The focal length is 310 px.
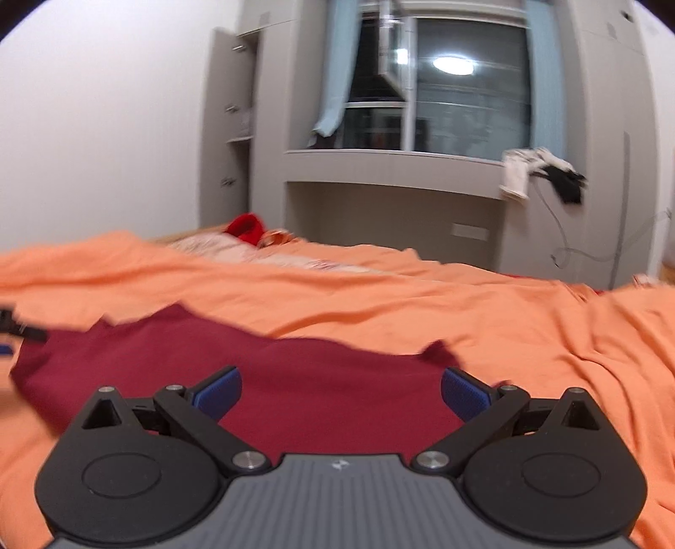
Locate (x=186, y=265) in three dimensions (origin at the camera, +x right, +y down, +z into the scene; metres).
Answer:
(-0.343, -0.062, 0.625)

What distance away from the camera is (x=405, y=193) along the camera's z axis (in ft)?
7.38

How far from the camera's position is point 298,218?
2.22m

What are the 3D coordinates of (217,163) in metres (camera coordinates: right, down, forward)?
(-0.935, -0.971, 2.057)

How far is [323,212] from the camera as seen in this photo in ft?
8.27

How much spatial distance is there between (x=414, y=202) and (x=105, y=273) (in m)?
2.11

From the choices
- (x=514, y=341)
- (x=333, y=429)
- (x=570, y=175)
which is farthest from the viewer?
(x=570, y=175)

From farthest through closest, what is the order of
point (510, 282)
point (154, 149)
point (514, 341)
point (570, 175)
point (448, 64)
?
point (448, 64) > point (154, 149) > point (570, 175) > point (510, 282) > point (514, 341)

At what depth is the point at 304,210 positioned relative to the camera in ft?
7.47

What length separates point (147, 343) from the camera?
0.992ft

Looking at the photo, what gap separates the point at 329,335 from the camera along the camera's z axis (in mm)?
414

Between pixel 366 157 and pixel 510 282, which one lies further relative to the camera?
pixel 366 157

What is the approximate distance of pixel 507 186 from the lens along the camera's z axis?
1.44m

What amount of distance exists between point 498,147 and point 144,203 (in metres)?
2.67

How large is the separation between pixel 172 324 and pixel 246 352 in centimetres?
15.0

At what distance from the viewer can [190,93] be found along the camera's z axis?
163.2 centimetres

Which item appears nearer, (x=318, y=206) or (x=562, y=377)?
(x=562, y=377)

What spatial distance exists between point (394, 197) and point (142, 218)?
179.3 centimetres

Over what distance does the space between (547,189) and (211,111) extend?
2.27 meters

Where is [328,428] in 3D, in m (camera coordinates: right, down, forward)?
(-0.011, 0.106, 0.231)

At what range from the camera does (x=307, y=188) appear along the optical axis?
2250 mm

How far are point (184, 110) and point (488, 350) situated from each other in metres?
2.22

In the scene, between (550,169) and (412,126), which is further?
(412,126)
